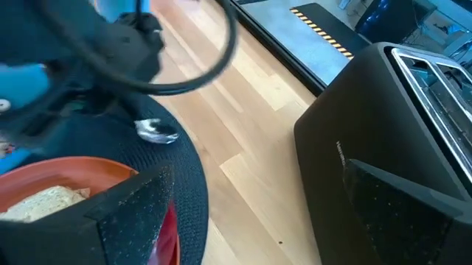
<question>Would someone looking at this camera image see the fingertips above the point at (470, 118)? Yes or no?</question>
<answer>no</answer>
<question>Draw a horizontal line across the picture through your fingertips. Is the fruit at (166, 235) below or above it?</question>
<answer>below</answer>
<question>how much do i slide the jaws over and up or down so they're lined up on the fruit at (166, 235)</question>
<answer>left: 0.069 metres / down: 0.097 metres</answer>
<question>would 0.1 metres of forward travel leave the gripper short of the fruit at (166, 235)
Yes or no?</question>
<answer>no</answer>
